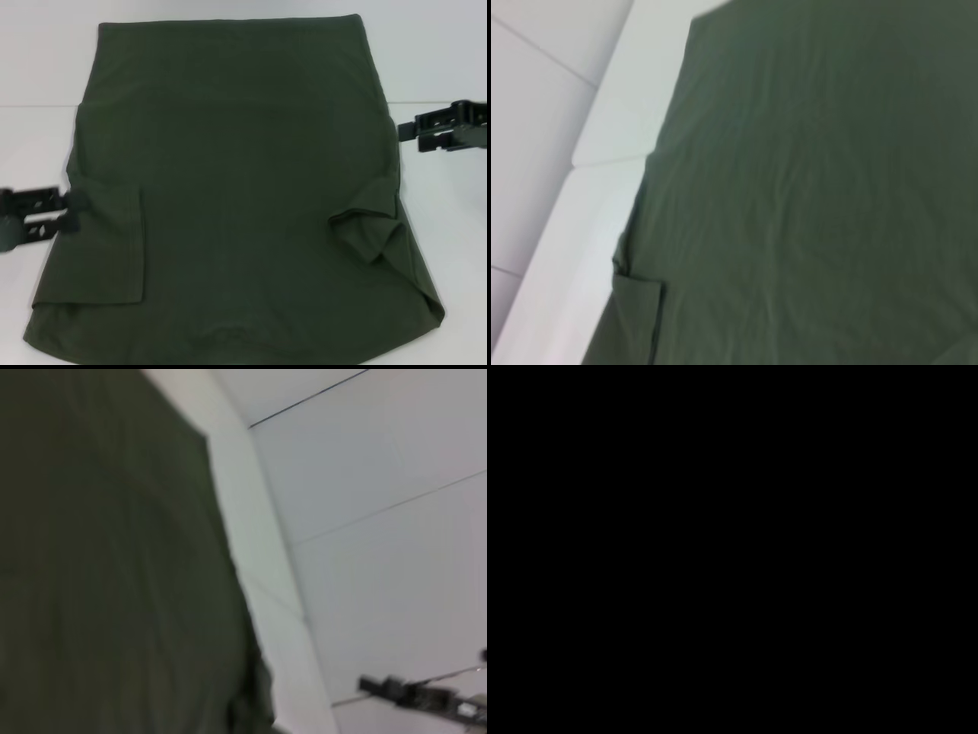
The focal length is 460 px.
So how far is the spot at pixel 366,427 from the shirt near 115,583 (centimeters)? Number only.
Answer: 93.3
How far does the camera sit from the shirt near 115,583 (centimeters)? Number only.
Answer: 39.9
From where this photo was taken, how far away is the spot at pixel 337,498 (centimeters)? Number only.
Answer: 112.9
